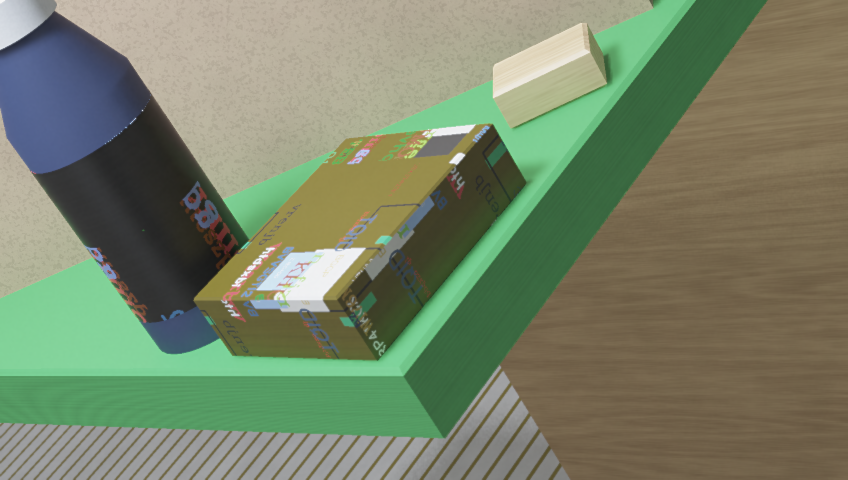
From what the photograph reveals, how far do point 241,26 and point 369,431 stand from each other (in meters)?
0.191

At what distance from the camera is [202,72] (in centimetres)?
68.6

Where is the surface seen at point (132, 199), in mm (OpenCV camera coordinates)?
(-97, -14, 584)

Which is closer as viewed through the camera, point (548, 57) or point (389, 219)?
point (389, 219)

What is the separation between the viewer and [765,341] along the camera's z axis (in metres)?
1.478

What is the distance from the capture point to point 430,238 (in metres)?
0.555

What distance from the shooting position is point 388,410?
21.48 inches

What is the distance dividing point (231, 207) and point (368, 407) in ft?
0.581

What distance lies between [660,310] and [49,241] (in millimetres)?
874

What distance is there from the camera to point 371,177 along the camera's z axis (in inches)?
23.14

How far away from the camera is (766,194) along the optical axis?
1.364 metres

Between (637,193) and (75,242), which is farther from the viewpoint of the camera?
(637,193)

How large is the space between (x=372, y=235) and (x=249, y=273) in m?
0.049

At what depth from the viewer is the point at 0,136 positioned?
0.710 meters

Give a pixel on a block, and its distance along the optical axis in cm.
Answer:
(548, 75), 61.6 cm

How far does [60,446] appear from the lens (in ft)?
8.358

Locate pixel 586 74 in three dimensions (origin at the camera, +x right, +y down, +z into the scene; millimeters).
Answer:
(57, -58, 615)

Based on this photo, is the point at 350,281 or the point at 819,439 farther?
the point at 819,439
